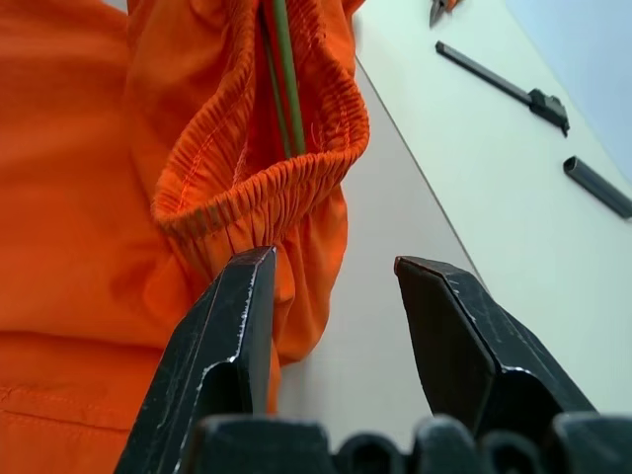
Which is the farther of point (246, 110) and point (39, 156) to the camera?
point (39, 156)

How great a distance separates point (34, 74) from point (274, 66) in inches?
6.55

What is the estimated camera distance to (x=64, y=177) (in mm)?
198

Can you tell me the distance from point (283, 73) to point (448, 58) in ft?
1.366

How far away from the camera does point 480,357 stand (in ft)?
0.206

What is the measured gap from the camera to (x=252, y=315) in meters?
0.067

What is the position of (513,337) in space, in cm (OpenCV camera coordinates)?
(3.3, 1.7, 6.4)

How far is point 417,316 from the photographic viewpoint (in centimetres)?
9.1

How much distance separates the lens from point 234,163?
126mm

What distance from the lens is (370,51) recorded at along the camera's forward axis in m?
0.400

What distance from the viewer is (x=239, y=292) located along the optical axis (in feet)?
0.232

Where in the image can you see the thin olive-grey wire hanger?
(285, 74)

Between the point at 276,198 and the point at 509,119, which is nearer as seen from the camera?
the point at 276,198

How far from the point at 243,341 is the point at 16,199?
0.178 m

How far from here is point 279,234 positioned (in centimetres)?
11.5

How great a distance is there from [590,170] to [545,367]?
0.533 m

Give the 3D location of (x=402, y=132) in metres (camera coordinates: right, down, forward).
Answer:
(0.083, -0.095, 0.365)

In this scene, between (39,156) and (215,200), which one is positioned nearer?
(215,200)
